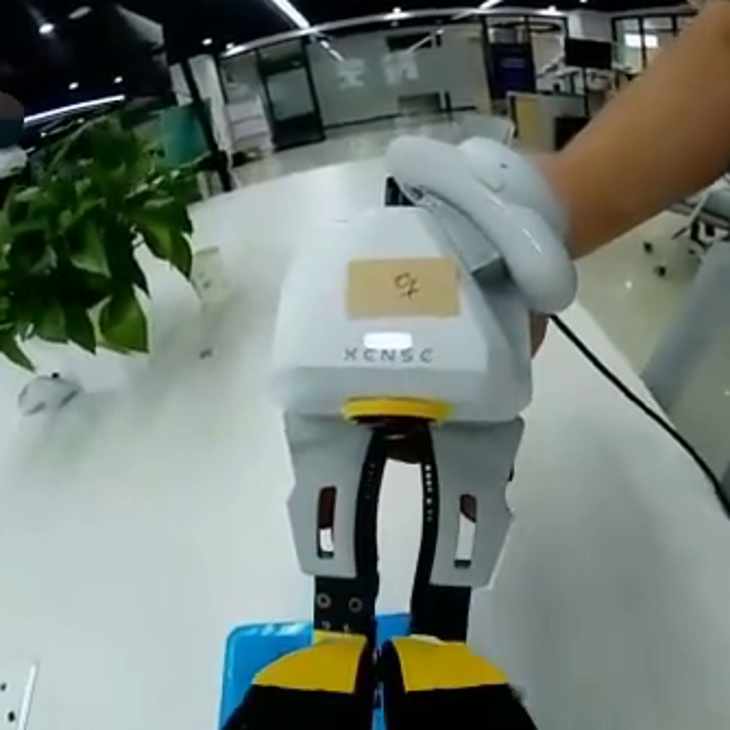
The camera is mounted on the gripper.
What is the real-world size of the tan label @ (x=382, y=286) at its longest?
In real life, the tan label @ (x=382, y=286) is about 2.5cm long.
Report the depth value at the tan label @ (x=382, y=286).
The tan label @ (x=382, y=286) has a depth from the camera of 10.0cm.
